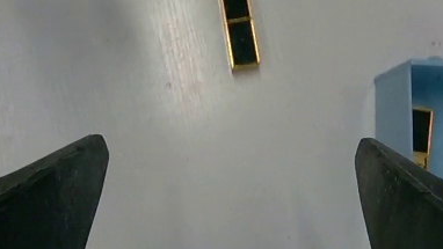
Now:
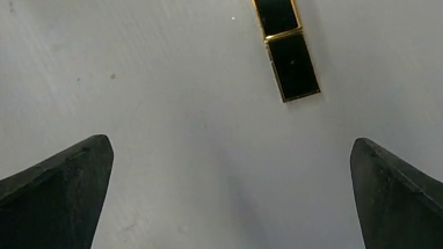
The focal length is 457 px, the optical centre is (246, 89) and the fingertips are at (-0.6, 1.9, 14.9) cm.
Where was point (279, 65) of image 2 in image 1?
[233, 40]
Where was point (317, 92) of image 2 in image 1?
[256, 62]
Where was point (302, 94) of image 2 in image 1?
[245, 62]
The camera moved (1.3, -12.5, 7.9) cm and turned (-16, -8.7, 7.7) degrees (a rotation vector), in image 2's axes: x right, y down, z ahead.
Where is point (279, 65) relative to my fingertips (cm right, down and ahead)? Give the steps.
Match in image 1: (233, 40)
Lens distortion: small
With the camera's turn undone = (233, 40) rotated by (16, 8.7, -7.7) degrees = (288, -100)
Disparity in y = -100 − 65 = -165 px
Pixels from centre = -100 − 89 = -189 px
Depth = (focal length × move down − pixels from centre × move ahead) ÷ disparity = (457 × (-12.5) − (-189) × 7.9) ÷ (-165) = (-5712.5 − (-1493.1)) ÷ (-165) = -4219.4 ÷ (-165) = 25.6 cm
Right of the camera = (x − centre x) × depth ÷ focal length = (279 − 246) × 25.6 ÷ 457 = 1.8 cm
Down from the camera = (y − centre y) × depth ÷ focal length = (65 − 89) × 25.6 ÷ 457 = -1.3 cm
Offset = (right, down, depth) − fingertips = (1.8, -1.3, 25.6) − (-0.6, 1.9, 14.9) = (2.4, -3.2, 10.7) cm
If I closed now, would that point be between the fingertips? no
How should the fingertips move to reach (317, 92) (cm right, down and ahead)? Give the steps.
Match in image 1: (256, 62)
Lens distortion: small
With the camera's turn undone = (256, 62) rotated by (16, 8.7, -7.7) degrees = (316, -79)
Disparity in y = -79 − 92 = -171 px
Pixels from centre = -79 − 89 = -168 px
Depth = (focal length × move down − pixels from centre × move ahead) ÷ disparity = (457 × (-12.5) − (-168) × 7.9) ÷ (-171) = (-5712.5 − (-1327.2)) ÷ (-171) = -4385.3 ÷ (-171) = 25.6 cm
Right of the camera = (x − centre x) × depth ÷ focal length = (317 − 246) × 25.6 ÷ 457 = 4.0 cm
Down from the camera = (y − centre y) × depth ÷ focal length = (92 − 89) × 25.6 ÷ 457 = 0.2 cm
Offset = (right, down, depth) − fingertips = (4.0, 0.2, 25.6) − (-0.6, 1.9, 14.9) = (4.6, -1.7, 10.7) cm
If I closed now, would that point be between the fingertips? no
